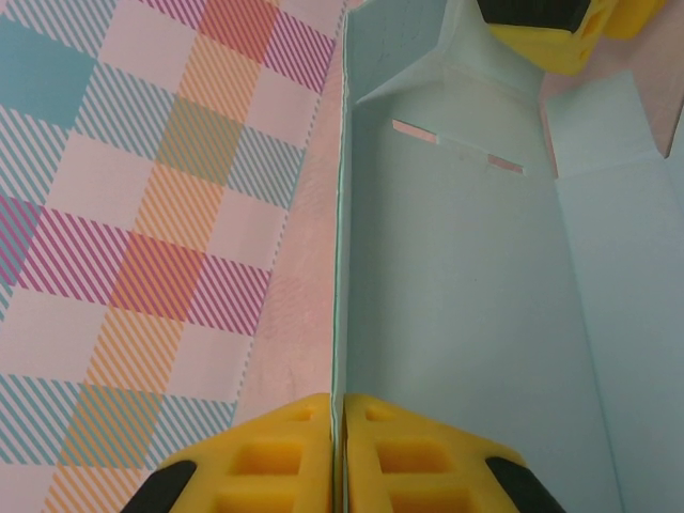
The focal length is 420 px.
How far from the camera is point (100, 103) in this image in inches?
18.46

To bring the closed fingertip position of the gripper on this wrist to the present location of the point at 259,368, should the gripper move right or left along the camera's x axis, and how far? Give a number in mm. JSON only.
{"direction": "left", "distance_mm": 88}

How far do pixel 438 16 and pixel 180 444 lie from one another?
51.9cm

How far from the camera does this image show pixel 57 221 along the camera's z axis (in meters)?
0.45

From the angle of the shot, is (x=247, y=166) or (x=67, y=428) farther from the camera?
(x=247, y=166)

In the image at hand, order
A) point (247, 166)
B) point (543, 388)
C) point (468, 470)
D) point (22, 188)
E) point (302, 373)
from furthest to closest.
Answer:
point (247, 166) > point (22, 188) > point (302, 373) > point (543, 388) > point (468, 470)

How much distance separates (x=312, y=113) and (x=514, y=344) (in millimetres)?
511

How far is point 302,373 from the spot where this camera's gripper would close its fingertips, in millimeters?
301

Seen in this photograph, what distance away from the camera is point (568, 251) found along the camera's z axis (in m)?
0.18

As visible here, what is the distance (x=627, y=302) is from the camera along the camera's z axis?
6.43 inches

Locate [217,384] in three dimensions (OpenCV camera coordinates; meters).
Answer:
(-0.149, 0.159, 0.526)

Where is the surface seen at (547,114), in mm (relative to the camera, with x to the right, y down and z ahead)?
(105, -71, 207)

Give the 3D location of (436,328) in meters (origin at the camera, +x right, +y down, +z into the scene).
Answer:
(0.033, 0.024, 0.139)

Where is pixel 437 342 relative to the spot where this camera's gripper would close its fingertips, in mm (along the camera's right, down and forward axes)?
(32, -7, 45)

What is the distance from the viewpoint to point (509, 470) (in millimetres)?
60

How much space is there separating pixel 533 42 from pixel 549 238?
0.258 feet

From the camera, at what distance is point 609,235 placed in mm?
175

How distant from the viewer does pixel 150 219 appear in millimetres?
492

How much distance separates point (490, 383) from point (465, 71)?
134 mm

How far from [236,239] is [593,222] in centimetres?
43.2

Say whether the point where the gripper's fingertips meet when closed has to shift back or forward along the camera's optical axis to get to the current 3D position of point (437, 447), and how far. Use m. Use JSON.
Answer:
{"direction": "back", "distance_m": 0.024}

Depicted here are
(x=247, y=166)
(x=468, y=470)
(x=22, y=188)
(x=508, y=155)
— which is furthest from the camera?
(x=247, y=166)

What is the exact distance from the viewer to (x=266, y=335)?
48.3cm

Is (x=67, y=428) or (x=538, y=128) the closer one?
(x=538, y=128)

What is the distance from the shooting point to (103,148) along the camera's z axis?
1.540 feet

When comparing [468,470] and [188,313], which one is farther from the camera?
[188,313]

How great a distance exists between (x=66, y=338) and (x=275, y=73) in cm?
41.5
